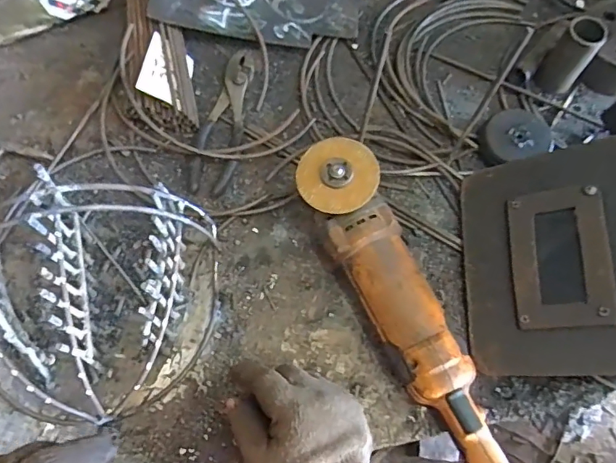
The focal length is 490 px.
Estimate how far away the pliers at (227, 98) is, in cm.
57.1
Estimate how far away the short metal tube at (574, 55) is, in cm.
57.7
